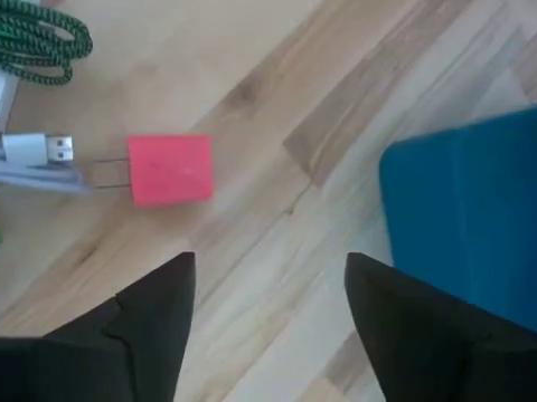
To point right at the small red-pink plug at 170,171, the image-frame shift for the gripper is up.
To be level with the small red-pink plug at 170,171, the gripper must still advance 6.7 cm.
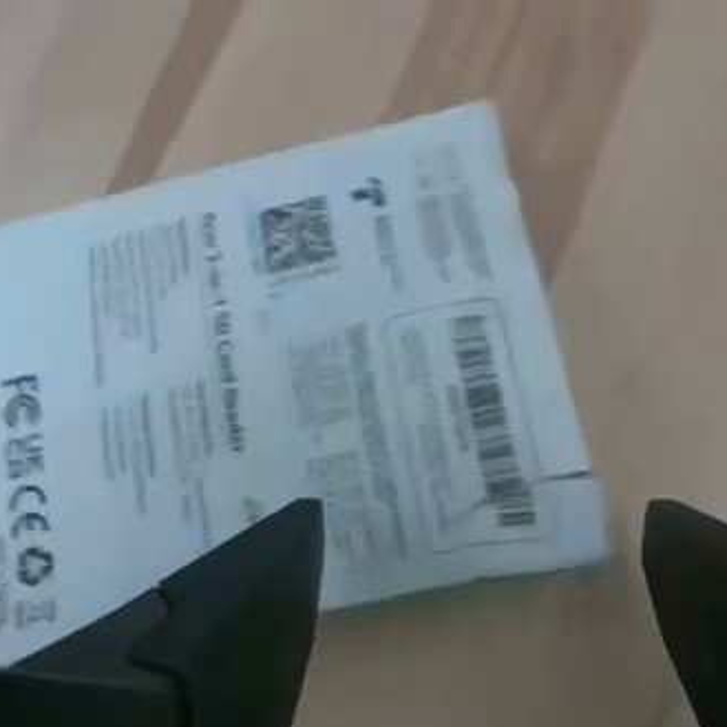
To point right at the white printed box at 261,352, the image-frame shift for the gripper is up.
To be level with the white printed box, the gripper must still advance 2.3 cm.
